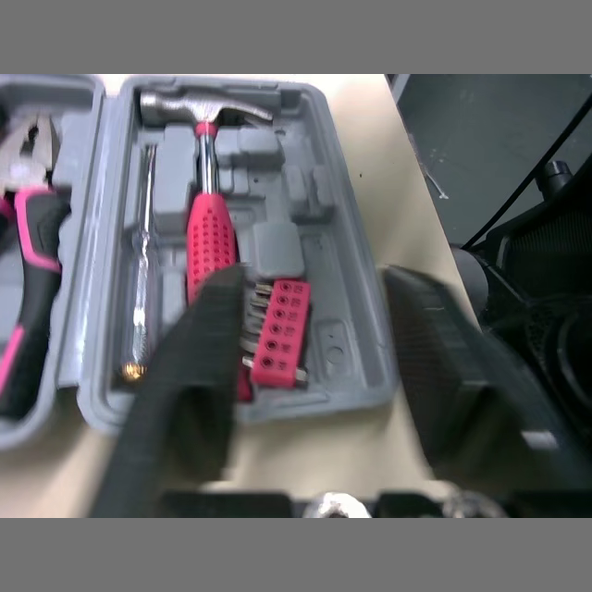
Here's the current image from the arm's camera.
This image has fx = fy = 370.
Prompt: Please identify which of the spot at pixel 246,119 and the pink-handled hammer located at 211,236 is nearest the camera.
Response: The pink-handled hammer located at 211,236

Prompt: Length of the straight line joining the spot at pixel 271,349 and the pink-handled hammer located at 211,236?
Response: 6.0cm

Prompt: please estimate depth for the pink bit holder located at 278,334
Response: 15.0cm

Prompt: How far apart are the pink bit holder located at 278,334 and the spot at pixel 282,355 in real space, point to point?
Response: 1.0cm

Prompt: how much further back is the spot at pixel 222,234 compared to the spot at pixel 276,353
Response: 2.5cm

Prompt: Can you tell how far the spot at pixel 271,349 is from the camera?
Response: 14.6cm

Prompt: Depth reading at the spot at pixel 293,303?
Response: 16.0cm

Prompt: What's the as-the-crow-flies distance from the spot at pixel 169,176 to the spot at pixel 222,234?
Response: 4.6cm

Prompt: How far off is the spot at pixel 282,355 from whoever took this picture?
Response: 14.5cm

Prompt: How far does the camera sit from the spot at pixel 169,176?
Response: 18.3cm

